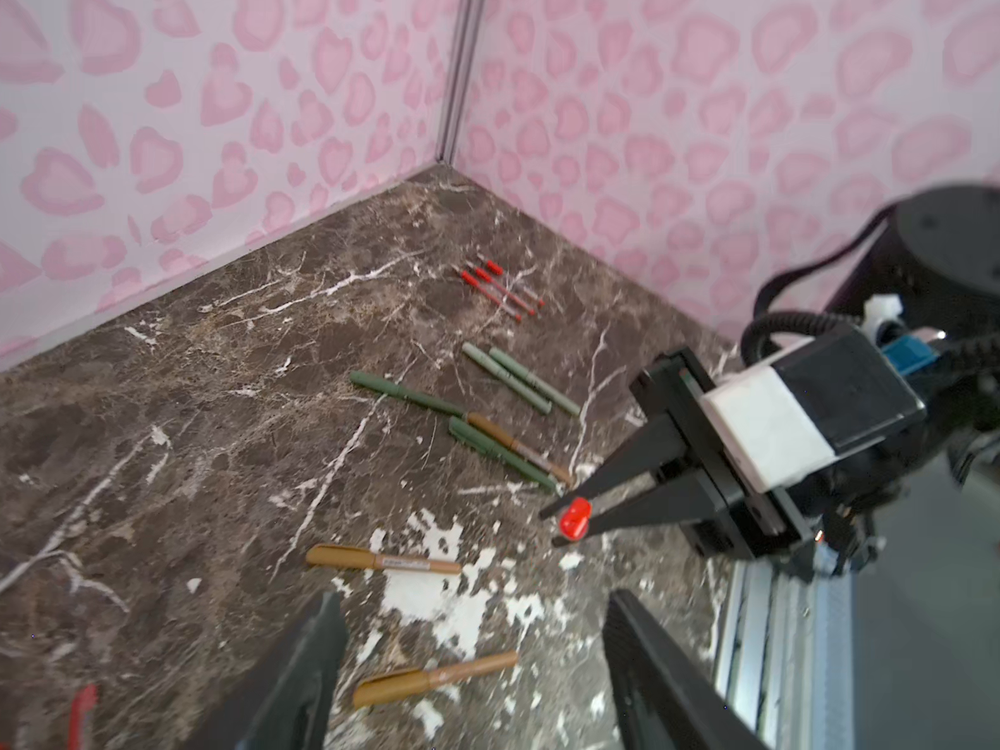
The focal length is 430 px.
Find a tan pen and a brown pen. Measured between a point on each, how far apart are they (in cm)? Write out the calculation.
Tan pen: at (387, 688), depth ≈ 32.9 cm
Brown pen: at (476, 419), depth ≈ 49.8 cm
Difference across the image ≈ 18.9 cm
Depth difference = 49.8 - 32.9 = 16.9 cm
Total distance = sqrt(difference across the image^2 + depth difference^2) = sqrt(18.9^2 + 16.9^2) = 25.4 cm
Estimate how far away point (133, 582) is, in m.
0.338
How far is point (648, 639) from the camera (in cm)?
7.6
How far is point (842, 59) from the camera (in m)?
0.544
